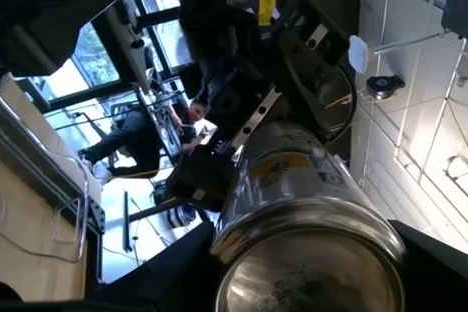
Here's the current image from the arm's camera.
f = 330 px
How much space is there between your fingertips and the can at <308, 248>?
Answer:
32 millimetres
